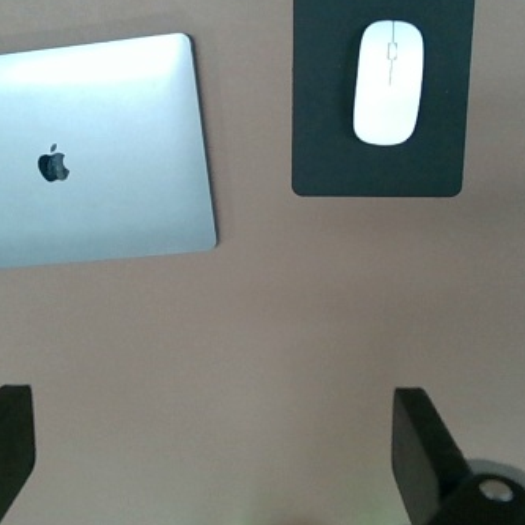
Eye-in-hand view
If the laptop and the white mouse swapped places, would the laptop end up farther left in the picture?
no
Reading this image like a line of Arabic text, which would you reach first, the white mouse or the laptop?
the white mouse
In a coordinate system for this image where y increases upward, would the laptop get a higher y value than the white mouse?
no
If the photo is revealed on screen with an upward wipe, which of the white mouse or the laptop shows up first?
the laptop
If a gripper is opened to exactly fit the laptop and then used on the white mouse, would the opening be too wide or too narrow?
too wide
